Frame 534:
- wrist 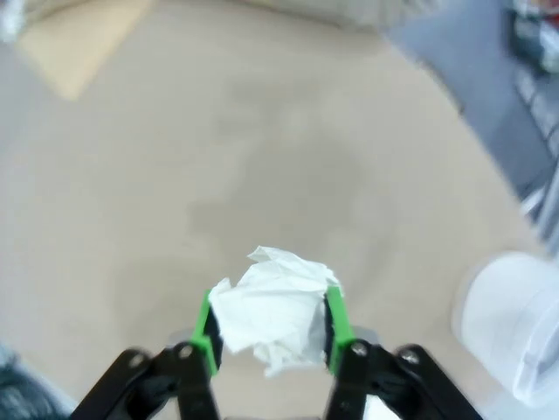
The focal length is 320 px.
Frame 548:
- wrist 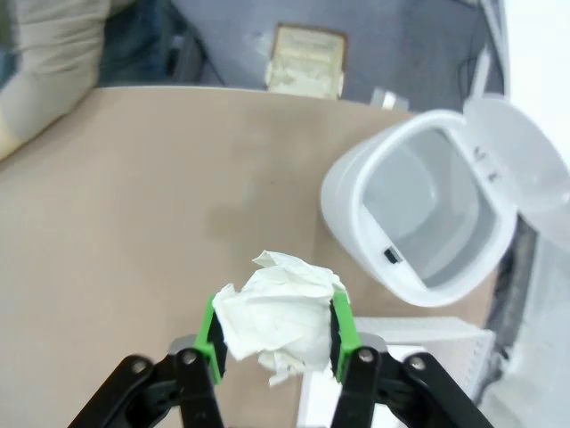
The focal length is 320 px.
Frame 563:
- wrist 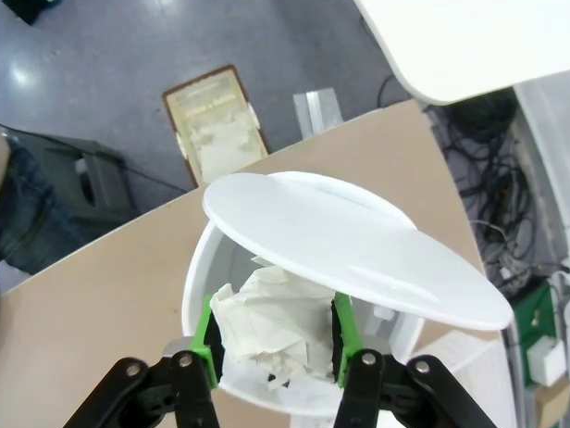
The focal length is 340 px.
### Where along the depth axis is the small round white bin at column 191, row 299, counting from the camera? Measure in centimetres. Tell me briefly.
The depth is 17.1 cm.

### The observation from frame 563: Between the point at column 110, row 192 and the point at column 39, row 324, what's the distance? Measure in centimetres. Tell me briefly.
They're about 74.1 cm apart.

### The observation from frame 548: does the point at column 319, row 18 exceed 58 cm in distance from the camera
yes

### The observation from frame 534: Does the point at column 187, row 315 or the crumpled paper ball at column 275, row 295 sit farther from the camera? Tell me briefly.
The point at column 187, row 315 sits farther back.

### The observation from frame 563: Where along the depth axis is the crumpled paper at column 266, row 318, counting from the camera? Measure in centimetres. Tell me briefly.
Approximately 12.9 cm.

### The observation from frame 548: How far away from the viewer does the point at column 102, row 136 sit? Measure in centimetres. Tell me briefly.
Approximately 32.2 cm.

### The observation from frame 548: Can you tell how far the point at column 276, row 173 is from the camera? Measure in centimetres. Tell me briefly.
Close to 33.8 cm.

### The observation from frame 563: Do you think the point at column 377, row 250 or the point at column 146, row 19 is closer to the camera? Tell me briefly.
It looks like the point at column 377, row 250 is nearer.

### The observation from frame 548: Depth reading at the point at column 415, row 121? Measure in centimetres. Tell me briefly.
I'd say 20.6 cm.

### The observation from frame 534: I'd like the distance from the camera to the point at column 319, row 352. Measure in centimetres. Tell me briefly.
Somewhere near 13.1 cm.

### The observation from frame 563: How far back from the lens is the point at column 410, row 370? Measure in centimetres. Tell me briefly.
Depth: 9.0 cm.

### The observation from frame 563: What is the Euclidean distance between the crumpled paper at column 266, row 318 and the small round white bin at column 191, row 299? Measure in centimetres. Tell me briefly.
My estimate is 6.0 cm.

